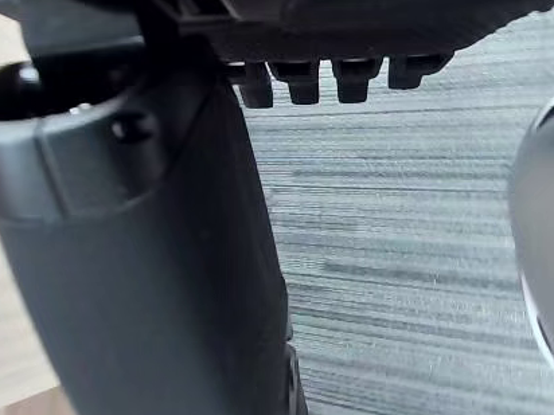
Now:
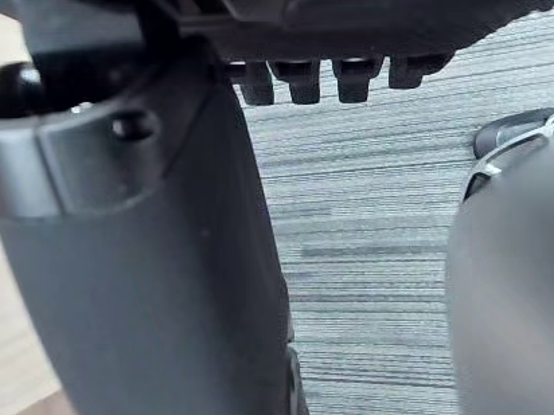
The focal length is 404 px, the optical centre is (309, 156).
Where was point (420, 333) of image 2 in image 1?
[436, 369]
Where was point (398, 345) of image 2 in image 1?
[412, 378]
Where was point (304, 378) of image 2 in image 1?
[308, 394]
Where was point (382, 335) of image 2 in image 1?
[396, 364]
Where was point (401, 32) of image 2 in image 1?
on the gripper
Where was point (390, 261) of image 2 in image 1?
[413, 286]
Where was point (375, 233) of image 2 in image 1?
[400, 255]
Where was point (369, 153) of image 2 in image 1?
[401, 173]
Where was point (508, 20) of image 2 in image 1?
on the gripper
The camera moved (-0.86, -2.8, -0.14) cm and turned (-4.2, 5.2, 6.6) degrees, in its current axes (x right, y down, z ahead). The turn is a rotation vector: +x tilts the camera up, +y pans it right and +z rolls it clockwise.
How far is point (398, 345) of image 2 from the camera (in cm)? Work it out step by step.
Same point in image 1: (412, 378)
Lens distortion: small
Without the rotation = (412, 378) rotated by (4.2, -5.2, -6.6) degrees = (393, 326)
Disparity in y = 326 − 345 = -19 px
Pixels from centre = 326 − 156 = 170 px
Depth = (focal length × move down − pixels from centre × move ahead) ÷ disparity = (404 × (-2.8) − 170 × (-0.14)) ÷ (-19) = (-1131.2 − (-23.8)) ÷ (-19) = -1107.4 ÷ (-19) = 58.3 cm
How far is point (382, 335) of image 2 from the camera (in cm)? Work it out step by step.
Same point in image 1: (396, 364)
Lens distortion: small
Without the rotation = (396, 364) rotated by (4.2, -5.2, -6.6) degrees = (377, 316)
Disparity in y = 316 − 335 = -19 px
Pixels from centre = 316 − 156 = 160 px
Depth = (focal length × move down − pixels from centre × move ahead) ÷ disparity = (404 × (-2.8) − 160 × (-0.14)) ÷ (-19) = (-1131.2 − (-22.4)) ÷ (-19) = -1108.8 ÷ (-19) = 58.4 cm
